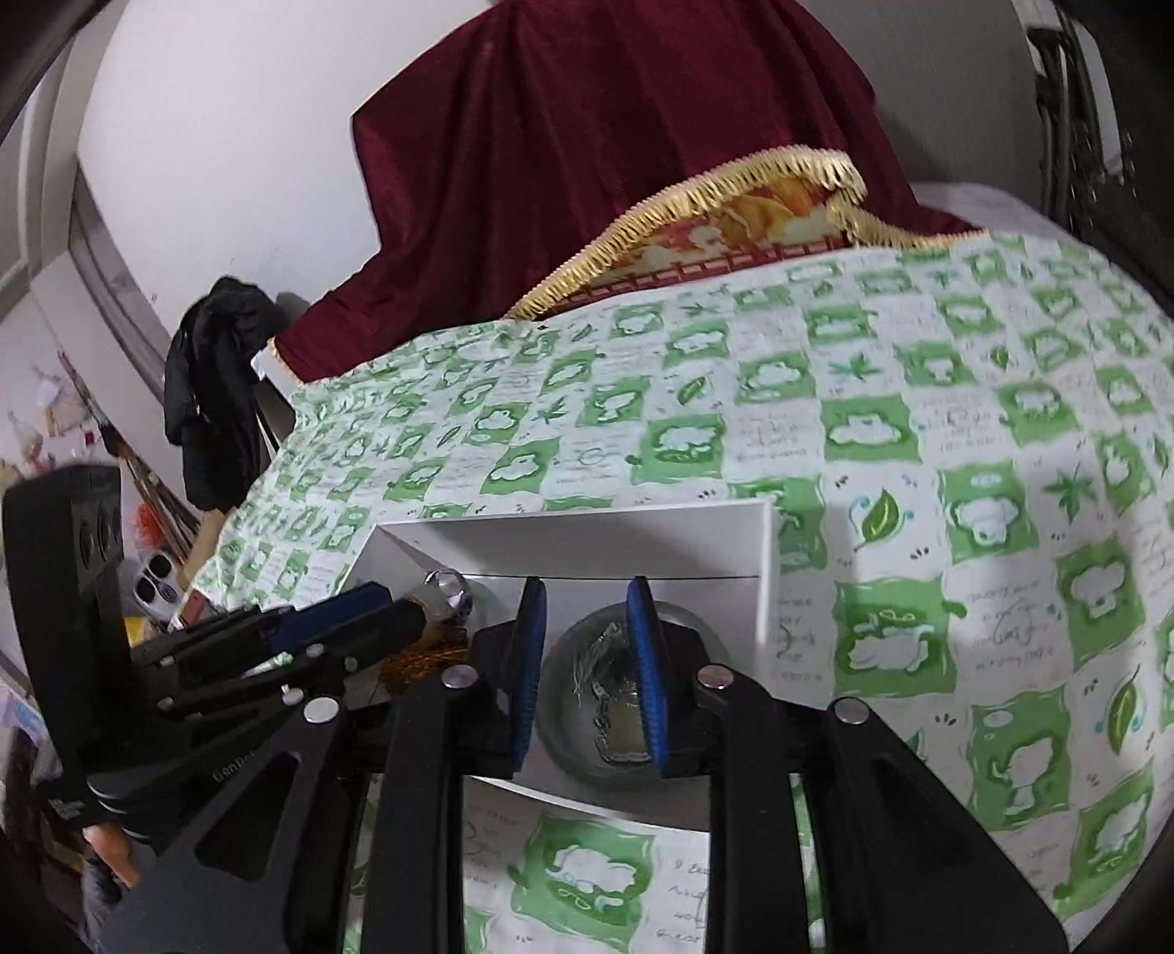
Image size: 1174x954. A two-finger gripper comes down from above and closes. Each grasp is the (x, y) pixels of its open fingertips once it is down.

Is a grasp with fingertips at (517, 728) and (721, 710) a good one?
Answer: No

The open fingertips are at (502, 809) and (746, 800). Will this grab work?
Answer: Yes

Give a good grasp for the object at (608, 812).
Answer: [[613, 848], [635, 774]]

